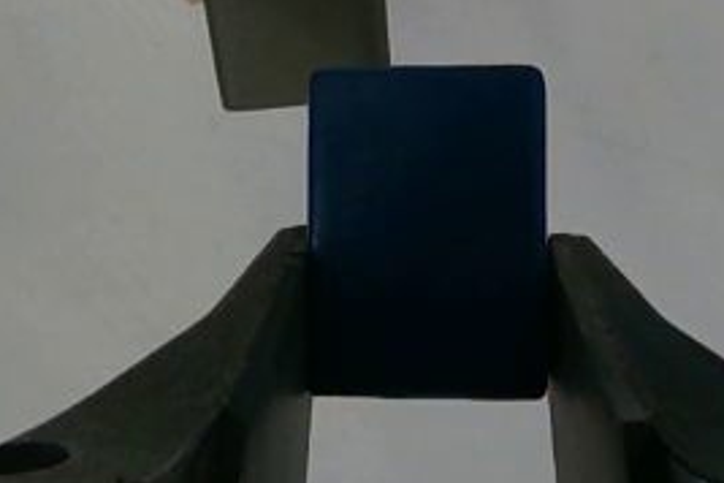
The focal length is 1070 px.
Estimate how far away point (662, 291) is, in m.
0.343
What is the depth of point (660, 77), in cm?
29.6
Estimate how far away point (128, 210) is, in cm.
29.7
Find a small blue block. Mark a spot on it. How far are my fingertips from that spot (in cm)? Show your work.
Where the fingertips would meet: at (440, 227), depth: about 14.9 cm
Small blue block: at (424, 156), depth: about 13.3 cm
Forward = object depth - fingertip depth = 13.3 - 14.9 = -1.6 cm
Right of the fingertips: about -0.2 cm
Down from the fingertips: about -1.1 cm
Straight-line distance = sqrt(forward^2 + right^2 + down^2) = sqrt((-1.6)^2 + (-0.2)^2 + (-1.1)^2) = 2.0 cm
